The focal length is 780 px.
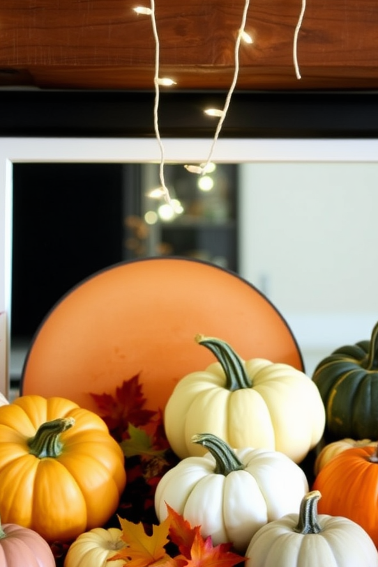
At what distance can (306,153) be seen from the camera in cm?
115

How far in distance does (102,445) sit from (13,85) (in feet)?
1.79

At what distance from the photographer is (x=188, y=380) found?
3.22 feet

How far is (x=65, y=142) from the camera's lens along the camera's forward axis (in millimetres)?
1154

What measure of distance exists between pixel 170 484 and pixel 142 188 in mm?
476

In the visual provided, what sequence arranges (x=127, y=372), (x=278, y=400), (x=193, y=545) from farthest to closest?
(x=127, y=372) → (x=278, y=400) → (x=193, y=545)

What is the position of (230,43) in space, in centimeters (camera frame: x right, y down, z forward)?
(5, -31, 99)

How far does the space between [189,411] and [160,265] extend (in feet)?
0.89

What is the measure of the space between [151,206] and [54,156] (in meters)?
0.16

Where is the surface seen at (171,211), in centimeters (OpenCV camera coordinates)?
(-2, -9, 98)

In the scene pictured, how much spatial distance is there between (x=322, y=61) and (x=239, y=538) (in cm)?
58

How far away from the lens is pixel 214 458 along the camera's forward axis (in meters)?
0.86

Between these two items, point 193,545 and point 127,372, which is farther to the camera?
point 127,372

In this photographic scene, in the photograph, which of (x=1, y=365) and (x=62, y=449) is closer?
(x=62, y=449)

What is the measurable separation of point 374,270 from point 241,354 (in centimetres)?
24

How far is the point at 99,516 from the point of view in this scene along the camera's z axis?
901 millimetres

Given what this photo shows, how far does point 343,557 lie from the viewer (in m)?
0.76

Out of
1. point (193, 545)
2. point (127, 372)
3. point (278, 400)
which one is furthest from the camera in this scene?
point (127, 372)

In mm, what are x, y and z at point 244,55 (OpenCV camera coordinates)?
(71, -292, 984)

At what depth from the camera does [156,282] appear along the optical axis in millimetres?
1140

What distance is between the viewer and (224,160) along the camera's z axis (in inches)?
45.1

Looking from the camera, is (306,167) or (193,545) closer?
(193,545)

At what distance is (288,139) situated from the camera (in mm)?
1143
